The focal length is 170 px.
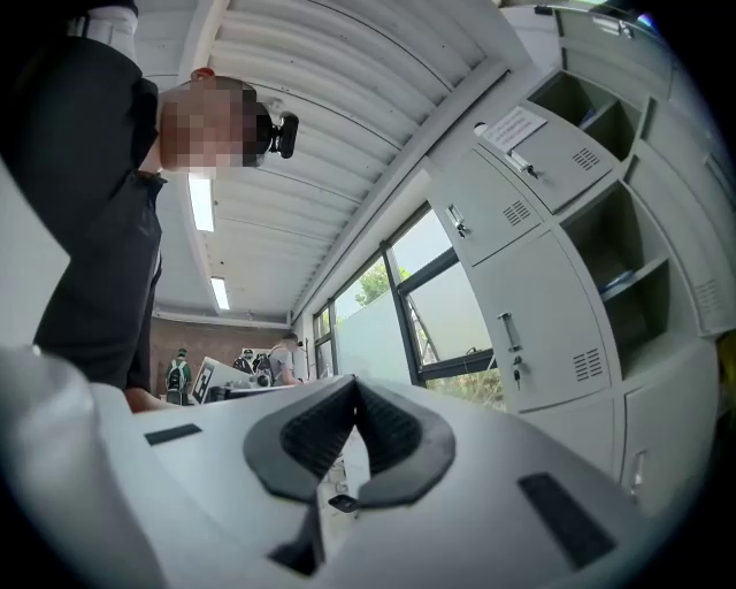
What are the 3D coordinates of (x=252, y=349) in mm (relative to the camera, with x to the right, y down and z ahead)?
(-2726, 1350, 3711)

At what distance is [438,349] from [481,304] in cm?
110.6

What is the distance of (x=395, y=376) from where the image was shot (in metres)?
1.77

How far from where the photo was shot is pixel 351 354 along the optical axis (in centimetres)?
255.7

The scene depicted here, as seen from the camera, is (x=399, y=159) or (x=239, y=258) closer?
(x=399, y=159)

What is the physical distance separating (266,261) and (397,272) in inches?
79.31

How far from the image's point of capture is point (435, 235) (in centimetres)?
157.4

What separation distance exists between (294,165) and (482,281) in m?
1.79

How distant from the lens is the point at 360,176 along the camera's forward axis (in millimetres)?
1605

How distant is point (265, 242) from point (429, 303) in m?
2.20

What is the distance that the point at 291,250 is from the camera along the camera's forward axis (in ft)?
7.88

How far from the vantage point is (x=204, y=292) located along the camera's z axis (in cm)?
281.3

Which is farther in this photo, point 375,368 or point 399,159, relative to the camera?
point 375,368

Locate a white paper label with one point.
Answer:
[518,124]

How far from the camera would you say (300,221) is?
6.522ft

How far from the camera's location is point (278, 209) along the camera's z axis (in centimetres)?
176.8

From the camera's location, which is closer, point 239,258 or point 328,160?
point 328,160

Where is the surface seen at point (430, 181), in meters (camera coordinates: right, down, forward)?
(0.617, -1.049, 1.398)
